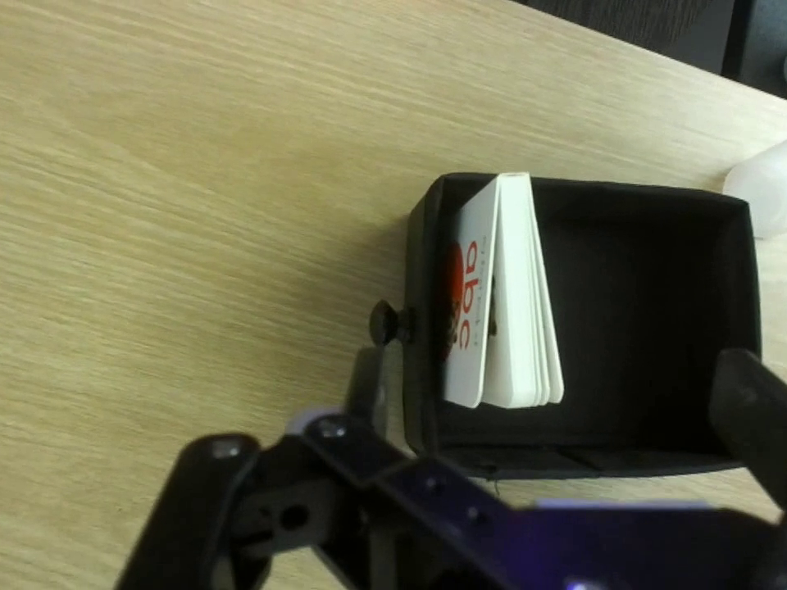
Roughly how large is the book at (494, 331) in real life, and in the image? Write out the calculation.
Actual span ≈ 8.7 cm
Edge pixels: (475, 196), (506, 407)
Apparent span = √((506 - 475)² + (407 - 196)²) = 213 px
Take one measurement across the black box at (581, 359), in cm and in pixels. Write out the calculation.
Actual span ≈ 14.0 cm
Edge pixels: (581, 182), (581, 477)
Apparent span = 477 - 182 = 295 px
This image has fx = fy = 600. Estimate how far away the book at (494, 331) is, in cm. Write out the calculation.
Depth = focal length × actual span / apparent span = 600 × 8.7 / 213 = 24.5 cm
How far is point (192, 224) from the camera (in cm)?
31.8
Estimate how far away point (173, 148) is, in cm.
32.0
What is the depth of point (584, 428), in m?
0.341
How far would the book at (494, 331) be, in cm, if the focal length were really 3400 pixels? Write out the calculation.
Depth = focal length × actual span / apparent span = 3400 × 8.7 / 213 = 138.9 cm
